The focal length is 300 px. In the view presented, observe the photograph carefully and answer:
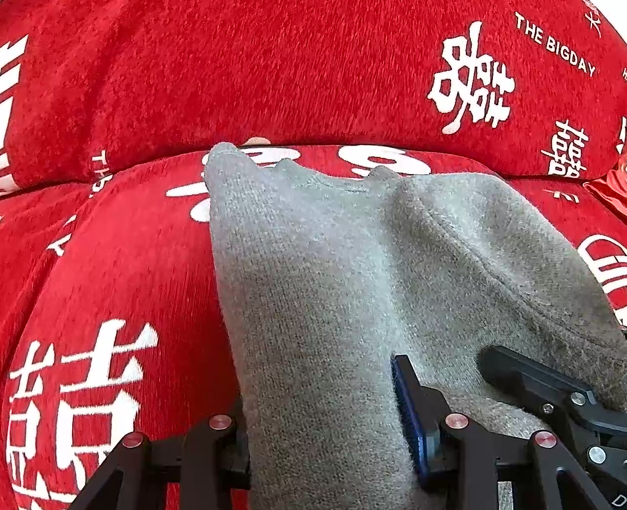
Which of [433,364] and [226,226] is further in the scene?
[226,226]

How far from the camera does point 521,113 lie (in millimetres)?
435

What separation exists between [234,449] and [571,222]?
0.66 meters

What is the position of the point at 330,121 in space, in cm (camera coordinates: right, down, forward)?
(2.1, -19.3, 40.9)

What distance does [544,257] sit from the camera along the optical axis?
118 millimetres

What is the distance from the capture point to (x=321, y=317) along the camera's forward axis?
0.334 feet

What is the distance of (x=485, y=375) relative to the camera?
108mm

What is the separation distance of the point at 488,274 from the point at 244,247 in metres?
0.11

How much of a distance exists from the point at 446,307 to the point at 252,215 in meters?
0.10

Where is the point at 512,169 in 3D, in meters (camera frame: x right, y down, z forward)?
(0.407, -0.189, 0.515)

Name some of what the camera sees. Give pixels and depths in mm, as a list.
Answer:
- sofa cover (287, 48): 324 mm
- small grey knit garment (336, 284): 118 mm

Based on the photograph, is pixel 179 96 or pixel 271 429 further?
pixel 179 96

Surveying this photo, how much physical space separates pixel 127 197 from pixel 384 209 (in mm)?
323

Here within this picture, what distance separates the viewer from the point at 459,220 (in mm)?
158

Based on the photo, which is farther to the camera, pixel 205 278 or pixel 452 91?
pixel 452 91

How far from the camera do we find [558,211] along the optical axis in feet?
1.50

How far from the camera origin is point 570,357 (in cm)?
8.6

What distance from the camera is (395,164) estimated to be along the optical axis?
43.0cm
